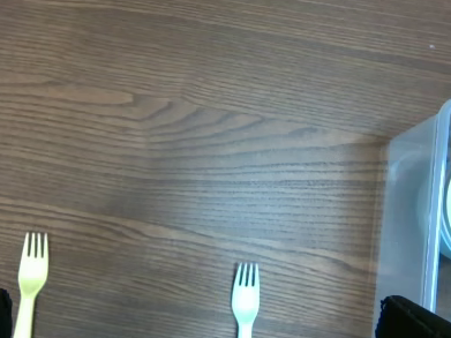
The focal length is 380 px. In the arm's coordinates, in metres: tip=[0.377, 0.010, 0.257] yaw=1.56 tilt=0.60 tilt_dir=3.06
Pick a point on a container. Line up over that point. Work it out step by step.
Container: at (418, 273)
Where the gripper would land: (182, 250)
Gap right in the picture ~ 0.177 m
Gap up in the picture ~ -0.013 m
Picture right, in the arm's axes = (cos(yaw), sin(yaw)) = (cos(1.56), sin(1.56)) = (0.011, 1.000)
Picture up, in the arm's axes = (-sin(yaw), cos(yaw)) = (-1.000, 0.011)
Move = gap right * picture right + gap up * picture up = 0.177 * (0.011, 1.000) + (-0.013) * (-1.000, 0.011) = (0.015, 0.177) m
Target = tip + move = (0.377, 0.010) + (0.015, 0.177) = (0.392, 0.187) m
Distance to move = sqrt(0.015**2 + 0.177**2) = 0.178 m
Lined up to begin with (within 0.02 m)? 0.178 >= 0.02, so no
